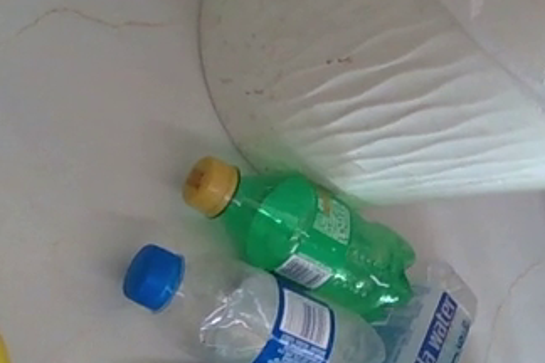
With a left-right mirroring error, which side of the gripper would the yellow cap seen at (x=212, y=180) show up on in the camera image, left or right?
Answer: right
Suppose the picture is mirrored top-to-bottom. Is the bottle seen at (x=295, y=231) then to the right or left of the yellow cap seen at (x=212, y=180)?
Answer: right
